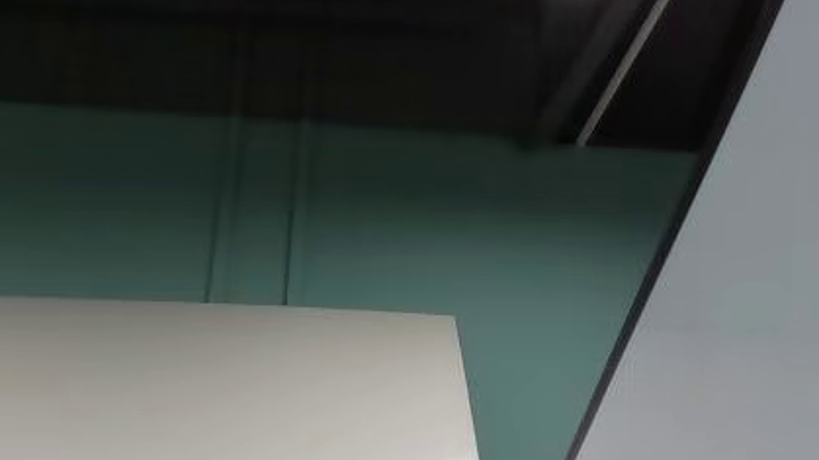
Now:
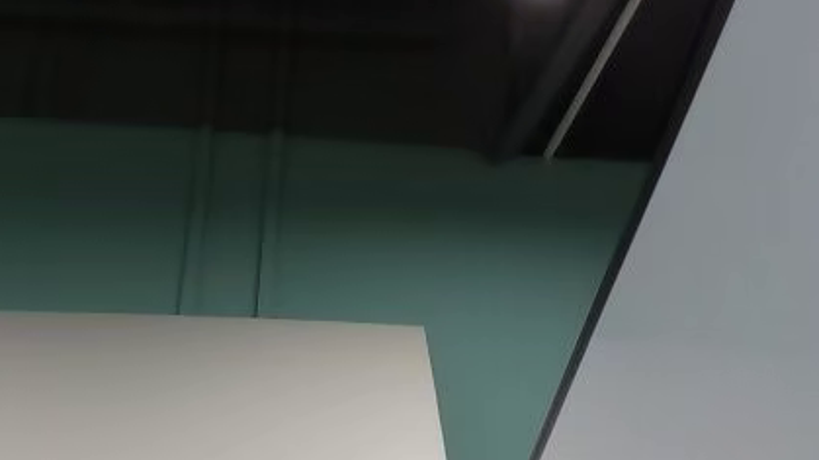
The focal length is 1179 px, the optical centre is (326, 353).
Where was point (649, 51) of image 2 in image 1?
[684, 39]
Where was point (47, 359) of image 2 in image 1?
[77, 346]
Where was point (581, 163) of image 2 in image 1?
[617, 152]
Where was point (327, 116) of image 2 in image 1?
[357, 104]
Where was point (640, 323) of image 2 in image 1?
[686, 313]
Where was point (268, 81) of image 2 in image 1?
[298, 68]
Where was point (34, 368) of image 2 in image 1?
[63, 356]
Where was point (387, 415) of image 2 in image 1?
[417, 405]
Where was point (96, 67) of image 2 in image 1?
[126, 54]
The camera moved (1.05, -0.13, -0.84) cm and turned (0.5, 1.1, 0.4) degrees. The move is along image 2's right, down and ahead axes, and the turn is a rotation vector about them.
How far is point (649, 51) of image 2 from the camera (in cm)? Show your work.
Same point in image 1: (684, 39)
Lens distortion: small
Corrected for the turn = (684, 39) rotated by (-0.5, -1.1, -0.4) degrees = (656, 49)
Parallax in x = 656 − 649 = 7 px, too small to triangulate
Depth by eye ≈ 238.2 cm
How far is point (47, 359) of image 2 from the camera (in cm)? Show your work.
Same point in image 1: (77, 346)
Lens distortion: small
Corrected for the turn = (77, 346) rotated by (-0.5, -1.1, -0.4) degrees = (53, 358)
Parallax in x = 53 − 47 = 6 px, too small to triangulate
Depth by eye ≈ 186.8 cm
